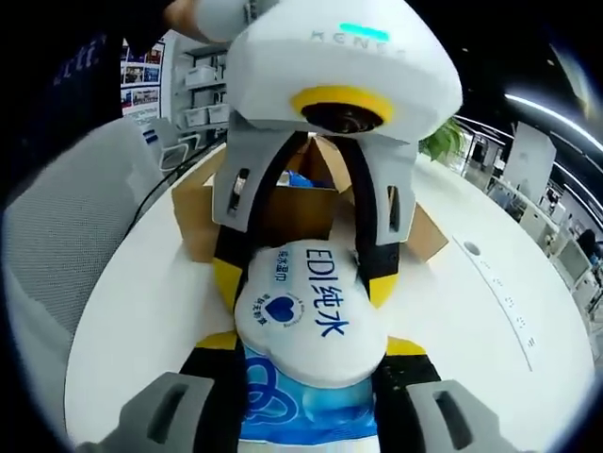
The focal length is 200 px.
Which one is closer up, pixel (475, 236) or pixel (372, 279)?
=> pixel (372, 279)
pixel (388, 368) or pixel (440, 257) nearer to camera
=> Pixel (388, 368) is nearer.
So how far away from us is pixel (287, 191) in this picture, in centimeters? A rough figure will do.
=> About 16 cm.
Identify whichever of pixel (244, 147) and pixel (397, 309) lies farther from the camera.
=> Pixel (397, 309) is the more distant one.
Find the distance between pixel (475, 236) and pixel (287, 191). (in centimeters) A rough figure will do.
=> Looks like 41 cm.
